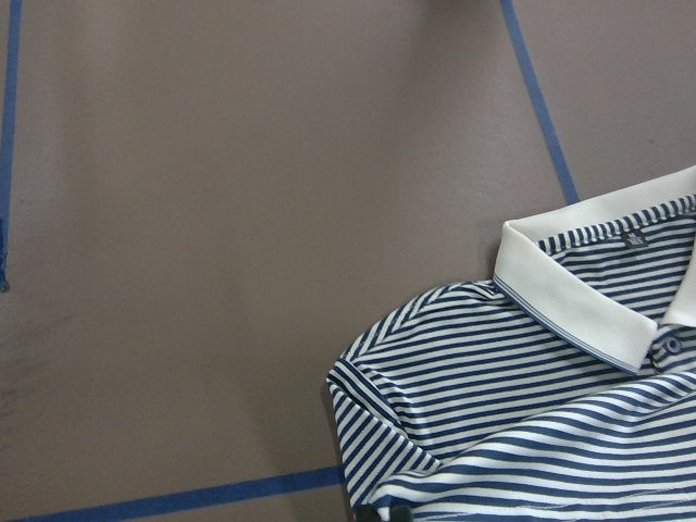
> What's the depth of the point at x=381, y=499 in this frame? Answer in a sentence.
That's 26.2 centimeters.
> Compare the depth of the point at x=191, y=476 and the point at x=13, y=106. Which is farther? Answer in a sentence.
I'd go with the point at x=13, y=106.
> Checking: how far is the point at x=109, y=24 from my camera right now? Answer in a sentence.
The camera is 40.6 centimeters from the point at x=109, y=24.
> How far does the point at x=352, y=324 lie from the point of view of this shot? Tell me briefly.
Close to 33.0 centimeters.
> Distance of the point at x=349, y=45 from the lens? Answer in a sentence.
It's roughly 40.0 centimeters from the lens.
> Range to the point at x=187, y=191? Answer in a sentence.
The camera is 36.0 centimeters from the point at x=187, y=191.
